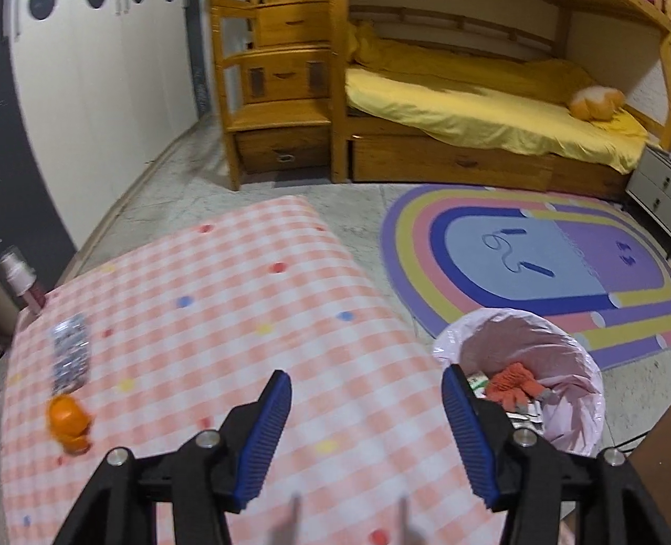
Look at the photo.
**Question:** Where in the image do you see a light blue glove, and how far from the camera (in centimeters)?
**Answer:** I can't spot any light blue glove.

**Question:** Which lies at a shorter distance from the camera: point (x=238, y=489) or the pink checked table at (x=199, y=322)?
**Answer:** point (x=238, y=489)

